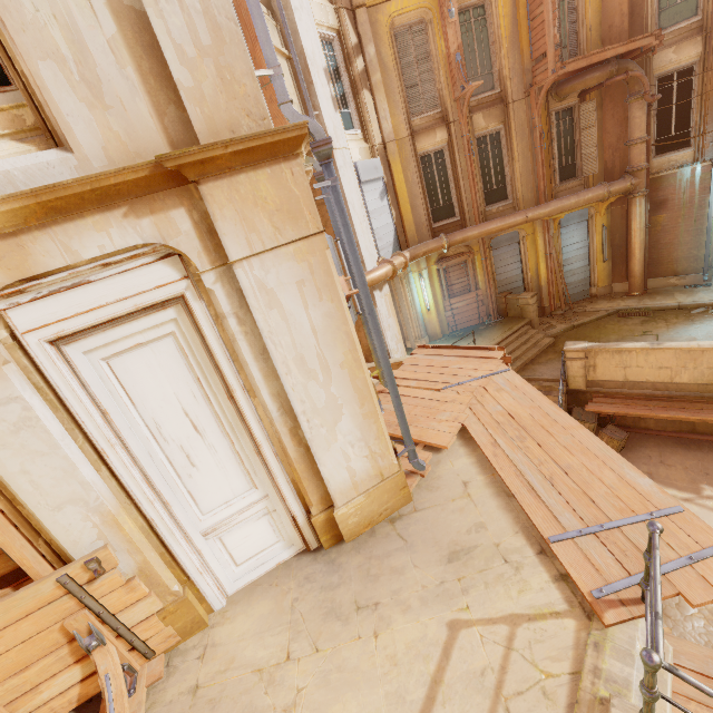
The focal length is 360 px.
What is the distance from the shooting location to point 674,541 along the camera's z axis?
3.52 m

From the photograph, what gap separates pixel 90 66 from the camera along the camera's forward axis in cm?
284

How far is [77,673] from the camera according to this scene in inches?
147

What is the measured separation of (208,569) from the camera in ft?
14.4

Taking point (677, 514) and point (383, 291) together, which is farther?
point (383, 291)

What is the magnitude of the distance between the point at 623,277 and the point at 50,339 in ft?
63.0

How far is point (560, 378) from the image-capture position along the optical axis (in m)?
11.0

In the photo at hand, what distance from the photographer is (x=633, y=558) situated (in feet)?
11.5

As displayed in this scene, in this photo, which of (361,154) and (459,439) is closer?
(459,439)

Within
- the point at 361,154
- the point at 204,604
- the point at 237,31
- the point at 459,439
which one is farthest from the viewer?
the point at 361,154

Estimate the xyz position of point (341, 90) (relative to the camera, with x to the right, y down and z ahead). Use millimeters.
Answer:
(-494, -8734, 11719)

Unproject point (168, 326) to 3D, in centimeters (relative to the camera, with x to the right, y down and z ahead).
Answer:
(-187, -29, 354)

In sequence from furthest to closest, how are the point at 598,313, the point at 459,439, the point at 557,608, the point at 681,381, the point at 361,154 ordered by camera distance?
the point at 598,313, the point at 361,154, the point at 681,381, the point at 459,439, the point at 557,608

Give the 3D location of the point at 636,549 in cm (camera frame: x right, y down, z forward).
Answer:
(280, 193, 356)

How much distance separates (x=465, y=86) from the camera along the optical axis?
38.7ft

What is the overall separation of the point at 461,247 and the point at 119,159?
13.6 metres

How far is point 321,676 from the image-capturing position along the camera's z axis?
346 cm

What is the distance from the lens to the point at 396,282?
14.5 metres

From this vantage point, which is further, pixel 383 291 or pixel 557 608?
pixel 383 291

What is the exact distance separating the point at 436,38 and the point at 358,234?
737 cm

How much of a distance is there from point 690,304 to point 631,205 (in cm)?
432

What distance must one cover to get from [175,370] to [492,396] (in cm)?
528

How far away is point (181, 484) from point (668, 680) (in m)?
5.22
